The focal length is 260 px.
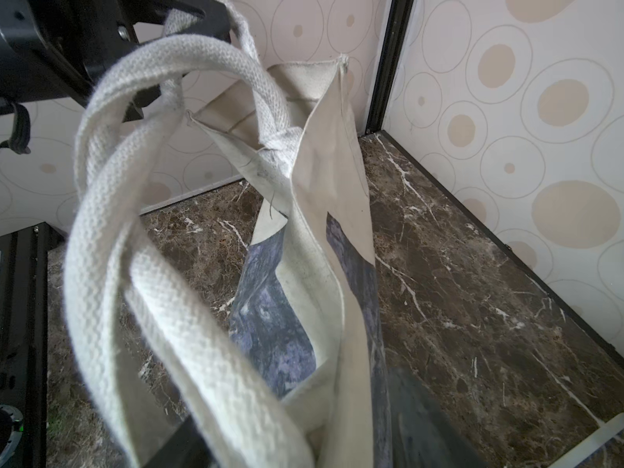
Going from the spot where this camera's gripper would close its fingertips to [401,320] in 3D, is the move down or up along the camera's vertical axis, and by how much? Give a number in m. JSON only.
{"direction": "down", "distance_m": 0.074}

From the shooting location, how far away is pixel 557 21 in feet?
1.105

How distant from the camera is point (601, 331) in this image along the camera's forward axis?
0.414m

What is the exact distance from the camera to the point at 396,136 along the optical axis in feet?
2.158

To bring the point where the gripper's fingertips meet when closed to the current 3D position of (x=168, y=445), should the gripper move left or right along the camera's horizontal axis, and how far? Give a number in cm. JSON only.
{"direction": "left", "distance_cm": 3.3}

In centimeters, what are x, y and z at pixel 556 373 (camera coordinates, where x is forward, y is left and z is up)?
(36.6, -34.5, -18.5)

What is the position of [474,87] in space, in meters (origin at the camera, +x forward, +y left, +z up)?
(0.457, -0.288, 0.242)

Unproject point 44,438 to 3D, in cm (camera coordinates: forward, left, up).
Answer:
(31.4, 31.6, -22.6)

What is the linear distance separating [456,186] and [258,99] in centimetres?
52.8

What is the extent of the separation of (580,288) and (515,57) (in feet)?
1.186

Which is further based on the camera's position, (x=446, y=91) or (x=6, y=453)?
(x=446, y=91)

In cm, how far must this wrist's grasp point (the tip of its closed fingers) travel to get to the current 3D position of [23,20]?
18.1

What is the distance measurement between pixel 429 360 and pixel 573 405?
190mm

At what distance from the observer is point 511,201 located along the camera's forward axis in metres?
0.471

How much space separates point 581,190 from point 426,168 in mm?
276

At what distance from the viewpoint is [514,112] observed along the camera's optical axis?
1.369 ft

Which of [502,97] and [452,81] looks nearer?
[502,97]

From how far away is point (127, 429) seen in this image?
71mm

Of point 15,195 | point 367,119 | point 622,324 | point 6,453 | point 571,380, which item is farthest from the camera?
point 367,119

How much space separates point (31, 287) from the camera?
412 mm

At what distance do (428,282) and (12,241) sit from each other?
71.0 cm

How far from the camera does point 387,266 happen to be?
0.448 metres

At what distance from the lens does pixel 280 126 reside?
0.161 meters

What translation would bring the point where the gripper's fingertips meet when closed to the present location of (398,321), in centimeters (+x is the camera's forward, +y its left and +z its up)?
(30.4, -13.2, -7.5)

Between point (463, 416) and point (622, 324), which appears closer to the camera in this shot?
point (463, 416)

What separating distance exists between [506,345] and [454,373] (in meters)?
0.097

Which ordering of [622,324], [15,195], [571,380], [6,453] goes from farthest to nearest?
[15,195], [622,324], [571,380], [6,453]
